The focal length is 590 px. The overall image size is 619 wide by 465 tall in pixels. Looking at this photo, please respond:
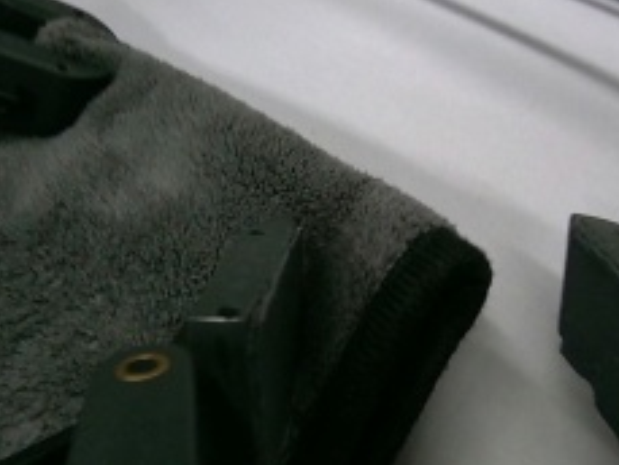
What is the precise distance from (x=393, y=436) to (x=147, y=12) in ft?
0.538

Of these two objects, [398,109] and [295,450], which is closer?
[295,450]

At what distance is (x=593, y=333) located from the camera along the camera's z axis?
83mm

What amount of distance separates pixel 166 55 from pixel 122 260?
10.2 cm

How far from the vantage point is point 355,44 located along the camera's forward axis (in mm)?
164

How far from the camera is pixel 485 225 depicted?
12.8cm

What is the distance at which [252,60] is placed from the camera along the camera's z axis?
0.175 metres

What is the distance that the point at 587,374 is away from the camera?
0.283ft

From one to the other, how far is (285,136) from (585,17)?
92 millimetres

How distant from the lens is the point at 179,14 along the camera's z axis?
195 mm

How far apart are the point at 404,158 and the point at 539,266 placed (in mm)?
43

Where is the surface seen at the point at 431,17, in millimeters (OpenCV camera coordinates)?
(34, -60, 160)

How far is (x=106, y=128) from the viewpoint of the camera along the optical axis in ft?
0.477

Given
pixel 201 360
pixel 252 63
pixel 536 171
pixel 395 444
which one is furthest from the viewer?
pixel 252 63

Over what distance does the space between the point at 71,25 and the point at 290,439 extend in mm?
134

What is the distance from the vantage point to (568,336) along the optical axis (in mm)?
105

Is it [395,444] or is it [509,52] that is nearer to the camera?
[395,444]

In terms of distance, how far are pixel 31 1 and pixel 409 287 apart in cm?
13.9

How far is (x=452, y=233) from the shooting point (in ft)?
0.267

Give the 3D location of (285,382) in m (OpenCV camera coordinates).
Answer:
(-0.003, 0.020, 0.079)

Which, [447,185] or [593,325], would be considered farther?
[447,185]

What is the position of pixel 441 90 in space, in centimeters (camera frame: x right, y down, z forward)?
(3.4, -3.7, 14.8)

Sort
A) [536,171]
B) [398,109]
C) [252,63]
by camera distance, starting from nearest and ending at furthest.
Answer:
[536,171] → [398,109] → [252,63]
